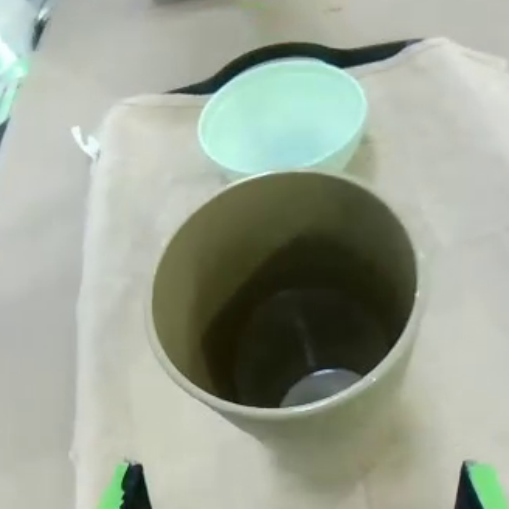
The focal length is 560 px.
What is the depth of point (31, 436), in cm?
34.7
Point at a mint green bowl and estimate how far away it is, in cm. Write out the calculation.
Pixel: (294, 114)
Edges: (199, 124), (367, 112)
Span in the image = sqrt((367 - 199)^2 + (124 - 112)^2) = 168 px
Physical span: about 11.3 cm
Depth = focal length * physical span / span in the image = 560 * 11.3 / 168 = 37.7 cm
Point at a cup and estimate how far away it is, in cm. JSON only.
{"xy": [277, 365], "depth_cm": 26.0}
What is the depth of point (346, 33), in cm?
48.4
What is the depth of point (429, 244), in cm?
35.0
